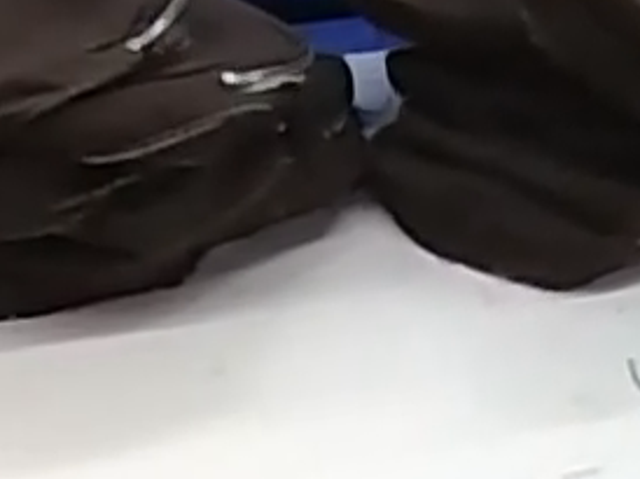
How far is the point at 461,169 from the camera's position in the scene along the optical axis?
19.60 inches

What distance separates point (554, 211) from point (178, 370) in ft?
0.48

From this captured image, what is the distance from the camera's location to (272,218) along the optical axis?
497mm

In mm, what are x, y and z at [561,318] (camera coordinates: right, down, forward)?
(85, 28, 464)

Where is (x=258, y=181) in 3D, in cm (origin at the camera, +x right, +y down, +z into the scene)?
(-2.1, -2.0, 46.7)

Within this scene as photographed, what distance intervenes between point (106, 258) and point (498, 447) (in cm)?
14.1

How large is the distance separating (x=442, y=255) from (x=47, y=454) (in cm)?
16.6

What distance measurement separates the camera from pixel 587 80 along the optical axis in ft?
1.60

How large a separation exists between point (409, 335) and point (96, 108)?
127 mm

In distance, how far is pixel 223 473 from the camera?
0.40m

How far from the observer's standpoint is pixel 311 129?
51.2cm

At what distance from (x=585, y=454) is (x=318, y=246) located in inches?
5.47

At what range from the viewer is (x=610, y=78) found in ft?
1.59

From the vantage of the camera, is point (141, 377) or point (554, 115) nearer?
point (141, 377)

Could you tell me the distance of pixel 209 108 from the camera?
1.450 ft

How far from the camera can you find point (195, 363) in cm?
44.0

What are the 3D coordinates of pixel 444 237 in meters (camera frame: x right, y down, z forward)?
(0.046, -0.001, 0.493)

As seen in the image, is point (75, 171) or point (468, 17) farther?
point (468, 17)

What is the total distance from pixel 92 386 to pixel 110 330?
0.03m

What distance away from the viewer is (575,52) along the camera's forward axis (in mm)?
488

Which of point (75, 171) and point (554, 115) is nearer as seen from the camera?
point (75, 171)
